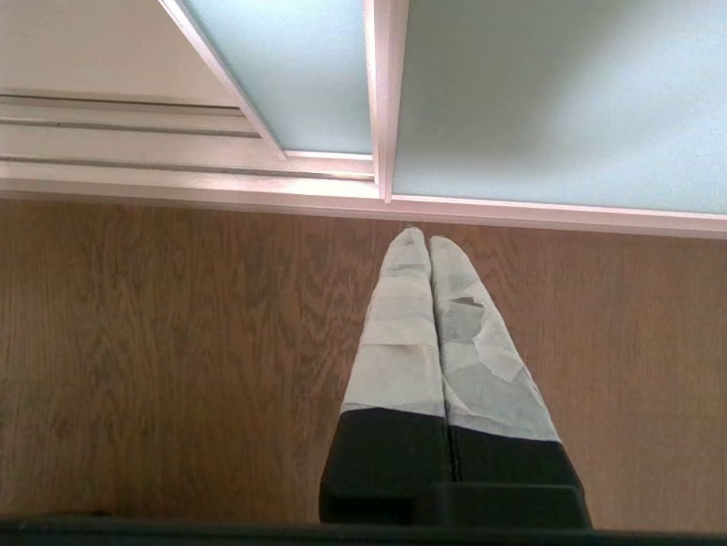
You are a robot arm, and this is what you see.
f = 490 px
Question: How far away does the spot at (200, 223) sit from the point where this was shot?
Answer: 599 millimeters, roughly.

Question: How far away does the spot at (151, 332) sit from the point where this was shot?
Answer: 595 millimeters, roughly.

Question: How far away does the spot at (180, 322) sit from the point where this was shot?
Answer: 594 millimeters, roughly.

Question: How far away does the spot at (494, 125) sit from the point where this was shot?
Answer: 340 millimeters, roughly.

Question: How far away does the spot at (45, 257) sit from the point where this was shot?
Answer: 602 millimeters, roughly.

